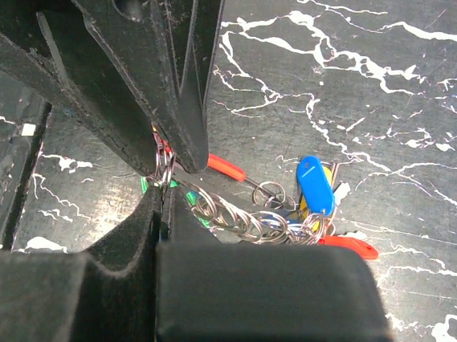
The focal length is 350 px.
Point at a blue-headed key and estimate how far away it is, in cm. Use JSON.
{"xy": [311, 177], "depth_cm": 25.5}
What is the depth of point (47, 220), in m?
0.266
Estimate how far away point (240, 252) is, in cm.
3.4
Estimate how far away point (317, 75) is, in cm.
27.6
